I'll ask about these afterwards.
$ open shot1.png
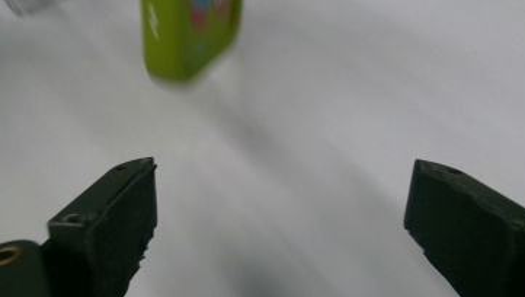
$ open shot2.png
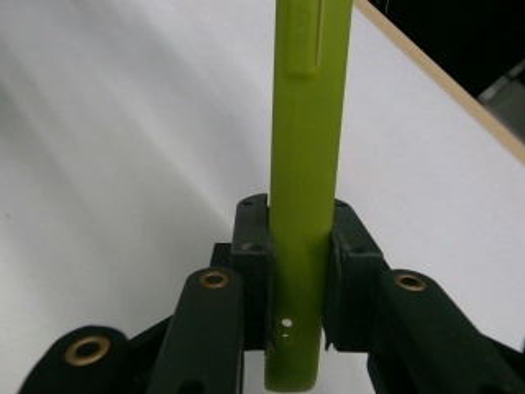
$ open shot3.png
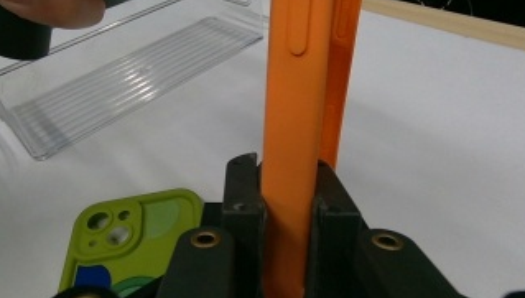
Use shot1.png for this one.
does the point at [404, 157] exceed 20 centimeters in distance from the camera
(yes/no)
no
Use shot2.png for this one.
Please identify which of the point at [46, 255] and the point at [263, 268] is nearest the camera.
the point at [263, 268]
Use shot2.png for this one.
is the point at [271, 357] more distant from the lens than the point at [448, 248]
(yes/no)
no
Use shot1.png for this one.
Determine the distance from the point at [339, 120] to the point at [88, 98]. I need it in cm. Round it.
approximately 15 centimeters
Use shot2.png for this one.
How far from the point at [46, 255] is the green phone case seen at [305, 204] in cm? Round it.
approximately 11 centimeters
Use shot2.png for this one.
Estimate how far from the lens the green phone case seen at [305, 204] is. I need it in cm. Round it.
approximately 8 centimeters
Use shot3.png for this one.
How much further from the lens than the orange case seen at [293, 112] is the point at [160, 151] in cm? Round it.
approximately 19 centimeters
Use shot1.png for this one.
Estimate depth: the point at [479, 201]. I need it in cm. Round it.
approximately 7 centimeters
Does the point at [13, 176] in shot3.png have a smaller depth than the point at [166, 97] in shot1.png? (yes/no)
no
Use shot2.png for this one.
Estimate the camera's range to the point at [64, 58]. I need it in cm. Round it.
approximately 19 centimeters
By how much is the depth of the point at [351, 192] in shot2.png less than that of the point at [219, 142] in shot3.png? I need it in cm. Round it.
4 centimeters
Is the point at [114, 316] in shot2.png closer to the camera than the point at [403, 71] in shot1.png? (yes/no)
yes
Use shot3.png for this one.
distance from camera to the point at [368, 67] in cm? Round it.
approximately 33 centimeters
